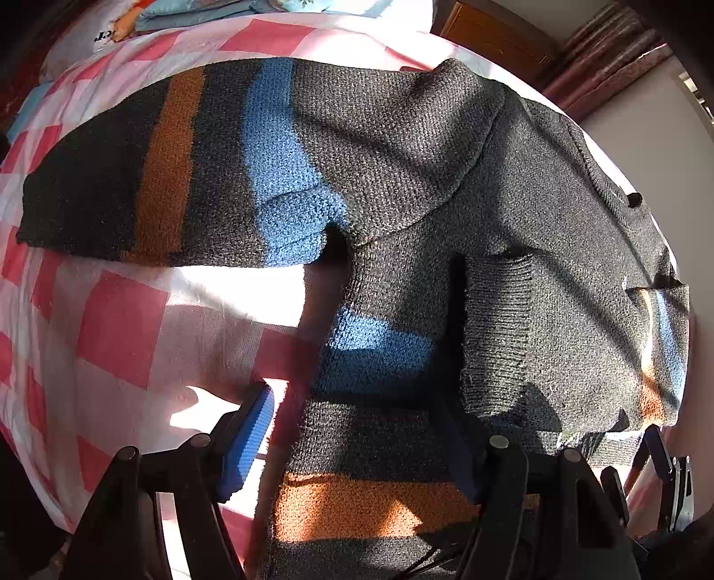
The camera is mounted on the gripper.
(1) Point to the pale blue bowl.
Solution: The camera can't see the pale blue bowl from here.
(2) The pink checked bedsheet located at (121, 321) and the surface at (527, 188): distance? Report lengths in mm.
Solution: 242 mm
